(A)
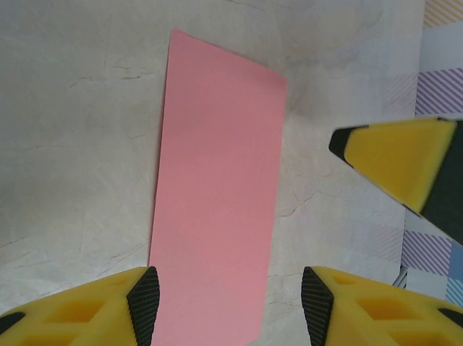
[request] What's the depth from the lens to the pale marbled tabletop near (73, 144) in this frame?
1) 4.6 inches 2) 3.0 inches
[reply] 1
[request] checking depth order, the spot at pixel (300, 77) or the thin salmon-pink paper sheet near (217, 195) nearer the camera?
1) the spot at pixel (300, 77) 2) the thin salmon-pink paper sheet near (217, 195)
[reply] 2
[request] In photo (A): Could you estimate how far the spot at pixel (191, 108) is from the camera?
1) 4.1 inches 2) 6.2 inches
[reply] 2
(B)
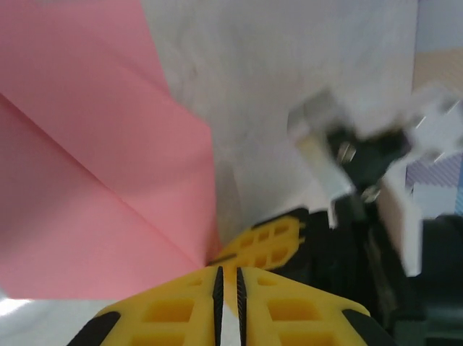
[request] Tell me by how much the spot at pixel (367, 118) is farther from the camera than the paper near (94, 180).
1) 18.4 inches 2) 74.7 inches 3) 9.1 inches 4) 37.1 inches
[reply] 3
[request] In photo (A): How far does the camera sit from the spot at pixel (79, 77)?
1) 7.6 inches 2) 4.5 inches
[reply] 2
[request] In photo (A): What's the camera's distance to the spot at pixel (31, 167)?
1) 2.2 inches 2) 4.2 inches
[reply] 2
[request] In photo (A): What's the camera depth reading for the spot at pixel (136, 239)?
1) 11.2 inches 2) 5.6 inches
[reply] 2
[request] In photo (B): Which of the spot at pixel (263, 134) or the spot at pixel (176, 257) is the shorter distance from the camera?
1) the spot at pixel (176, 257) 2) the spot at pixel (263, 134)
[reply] 1
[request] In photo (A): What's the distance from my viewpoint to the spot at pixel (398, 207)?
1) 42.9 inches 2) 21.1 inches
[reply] 2
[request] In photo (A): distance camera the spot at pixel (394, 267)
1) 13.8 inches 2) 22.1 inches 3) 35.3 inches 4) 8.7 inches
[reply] 2
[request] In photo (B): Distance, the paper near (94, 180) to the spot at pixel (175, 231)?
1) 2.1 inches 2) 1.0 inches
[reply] 1
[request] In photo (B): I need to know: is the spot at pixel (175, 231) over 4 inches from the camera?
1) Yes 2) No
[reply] 1
